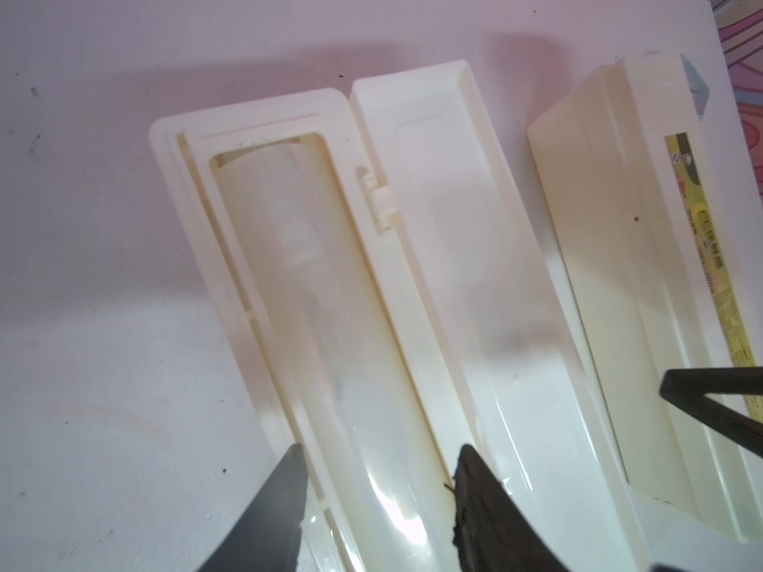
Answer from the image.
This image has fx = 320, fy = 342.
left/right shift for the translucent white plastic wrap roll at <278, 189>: 1.7 inches to the left.
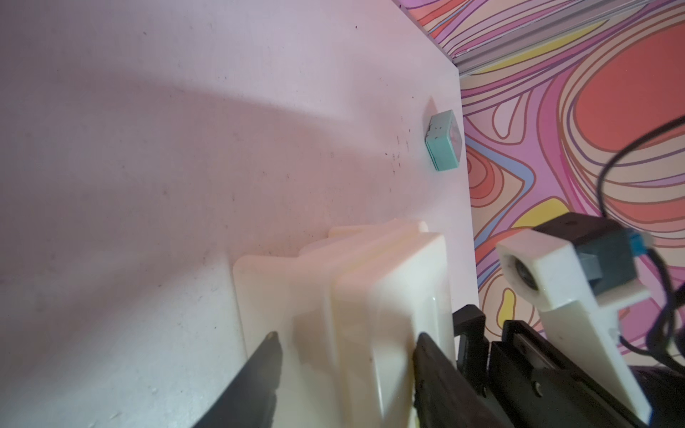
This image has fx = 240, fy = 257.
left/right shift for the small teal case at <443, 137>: 5.3 inches to the right.
